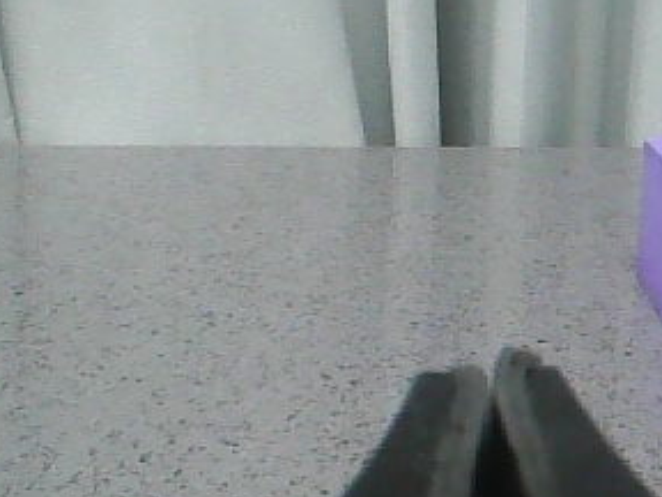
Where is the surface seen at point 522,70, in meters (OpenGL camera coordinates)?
(0.112, 0.105, -0.650)

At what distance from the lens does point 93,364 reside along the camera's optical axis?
0.400 m

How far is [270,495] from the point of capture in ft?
1.043

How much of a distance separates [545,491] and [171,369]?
1.033ft

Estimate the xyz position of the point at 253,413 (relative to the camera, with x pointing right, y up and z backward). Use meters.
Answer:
(-0.023, -0.051, -0.364)

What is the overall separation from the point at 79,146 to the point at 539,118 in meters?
0.270

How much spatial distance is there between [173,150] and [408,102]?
0.451 ft

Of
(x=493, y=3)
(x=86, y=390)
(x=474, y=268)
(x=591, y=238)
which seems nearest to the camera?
(x=86, y=390)

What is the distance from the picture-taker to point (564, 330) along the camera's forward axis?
412 mm

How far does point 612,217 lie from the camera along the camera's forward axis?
0.537 meters

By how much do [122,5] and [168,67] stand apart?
0.042 m

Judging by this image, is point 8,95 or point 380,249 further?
point 8,95

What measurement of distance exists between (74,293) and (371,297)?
0.381ft

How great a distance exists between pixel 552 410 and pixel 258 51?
1.861 feet

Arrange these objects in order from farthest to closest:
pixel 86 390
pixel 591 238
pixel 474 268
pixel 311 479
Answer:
1. pixel 591 238
2. pixel 474 268
3. pixel 86 390
4. pixel 311 479

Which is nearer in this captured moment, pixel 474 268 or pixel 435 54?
pixel 474 268

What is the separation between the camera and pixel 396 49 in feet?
2.136

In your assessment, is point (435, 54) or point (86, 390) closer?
point (86, 390)

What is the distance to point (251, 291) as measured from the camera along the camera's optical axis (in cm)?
45.8

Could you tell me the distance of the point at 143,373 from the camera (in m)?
0.393

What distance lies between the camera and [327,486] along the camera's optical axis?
0.321 m

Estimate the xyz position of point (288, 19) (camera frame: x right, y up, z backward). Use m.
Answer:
(-0.024, 0.131, -0.647)

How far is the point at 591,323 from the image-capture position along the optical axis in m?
0.418
